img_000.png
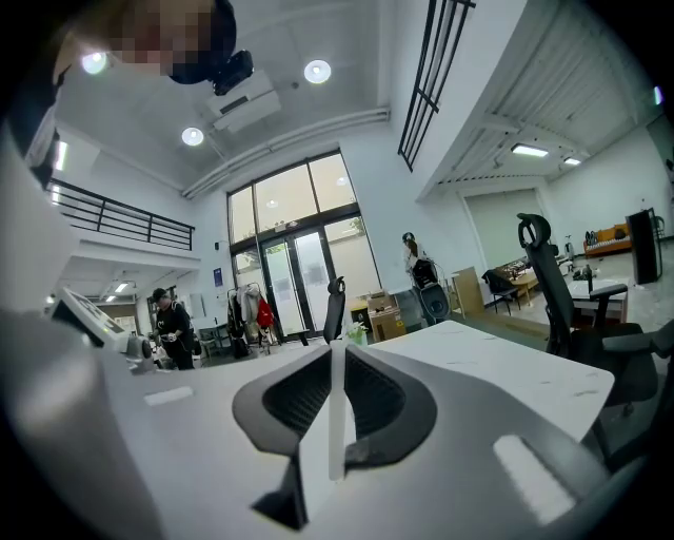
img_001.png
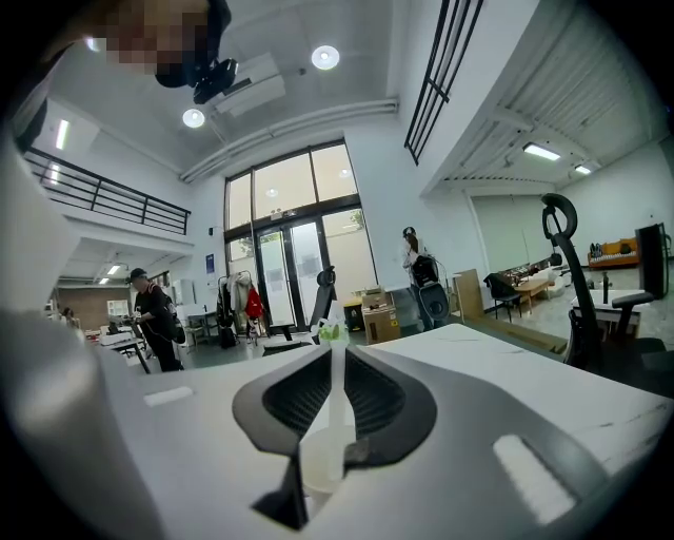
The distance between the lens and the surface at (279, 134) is 10 ft.
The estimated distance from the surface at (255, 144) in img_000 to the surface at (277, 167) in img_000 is 3 ft.
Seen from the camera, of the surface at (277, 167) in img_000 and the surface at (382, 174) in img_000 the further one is the surface at (277, 167) in img_000.
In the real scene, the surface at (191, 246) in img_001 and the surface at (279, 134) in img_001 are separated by 12 ft, point to point.
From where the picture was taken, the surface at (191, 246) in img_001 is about 11 ft away.
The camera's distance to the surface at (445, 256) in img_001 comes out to 9 ft.
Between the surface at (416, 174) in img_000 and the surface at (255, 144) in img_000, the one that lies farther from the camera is the surface at (255, 144) in img_000.
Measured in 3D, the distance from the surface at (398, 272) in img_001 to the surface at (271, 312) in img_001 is 9 ft.
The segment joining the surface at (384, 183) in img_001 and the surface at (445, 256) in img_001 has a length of 6 ft.
